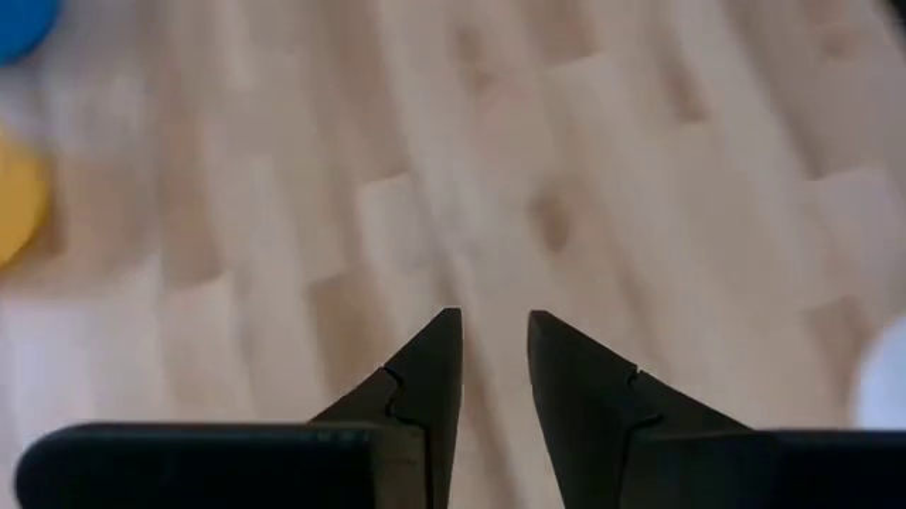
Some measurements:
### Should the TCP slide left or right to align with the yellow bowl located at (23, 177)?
left

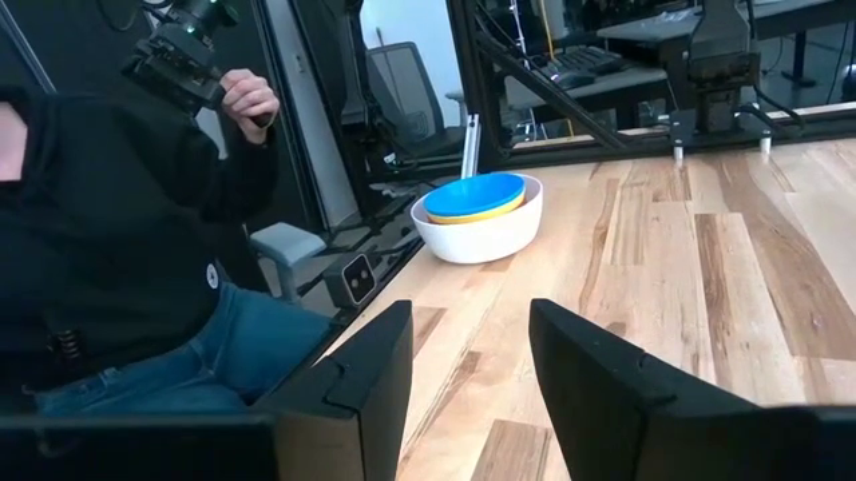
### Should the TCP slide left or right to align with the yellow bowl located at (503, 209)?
right

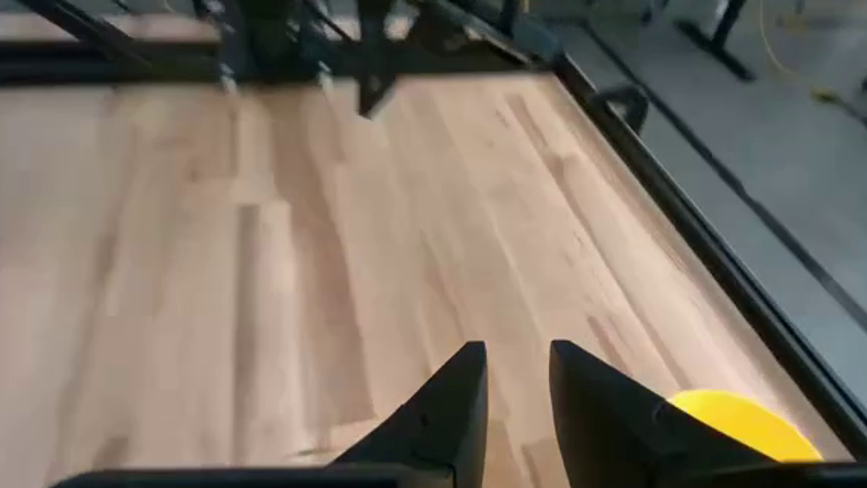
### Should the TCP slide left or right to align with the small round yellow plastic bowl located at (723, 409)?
right

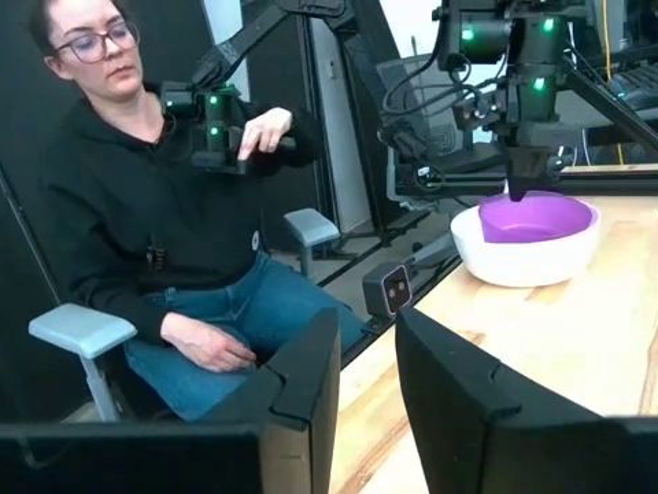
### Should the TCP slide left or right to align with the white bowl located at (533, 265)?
right

